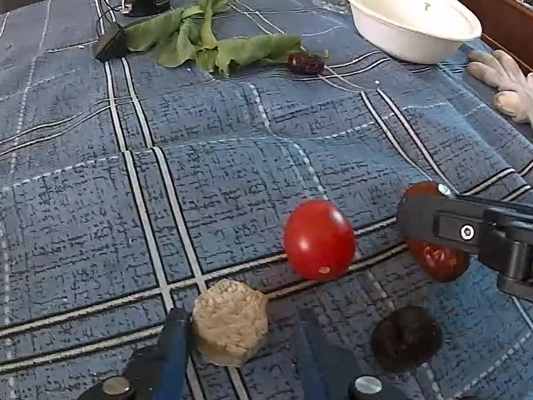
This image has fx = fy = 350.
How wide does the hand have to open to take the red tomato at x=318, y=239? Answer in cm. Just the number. 2.7
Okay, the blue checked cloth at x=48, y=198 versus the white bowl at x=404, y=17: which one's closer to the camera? blue checked cloth
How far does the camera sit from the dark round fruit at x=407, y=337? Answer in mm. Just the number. 108
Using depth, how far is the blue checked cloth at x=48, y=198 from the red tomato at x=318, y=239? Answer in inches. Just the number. 4.7
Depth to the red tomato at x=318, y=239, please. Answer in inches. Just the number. 4.9
